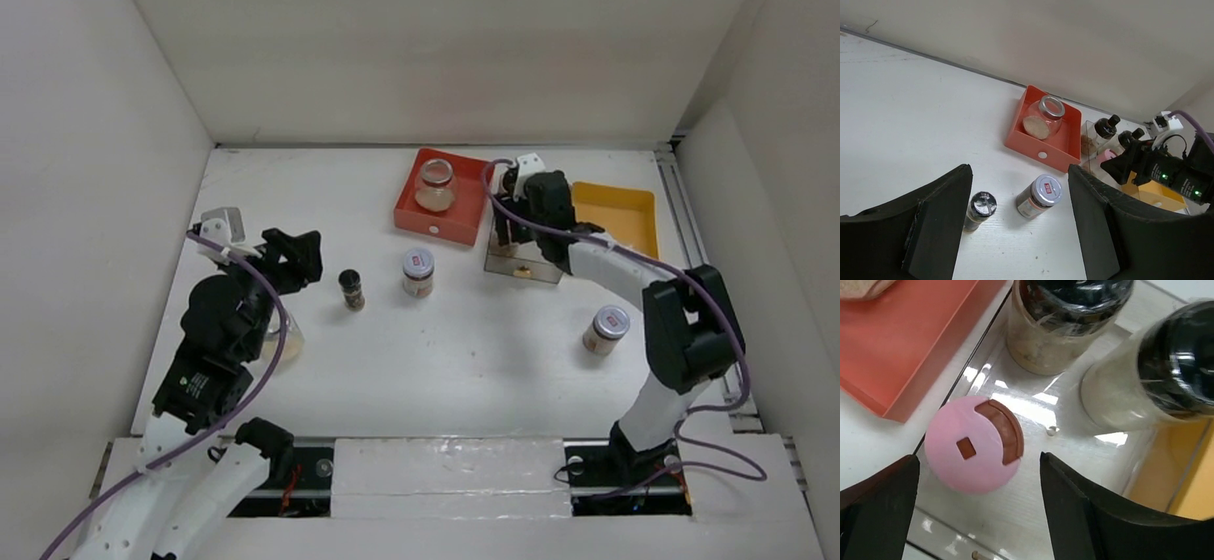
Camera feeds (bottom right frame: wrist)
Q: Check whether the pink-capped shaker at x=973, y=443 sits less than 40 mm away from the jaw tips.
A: yes
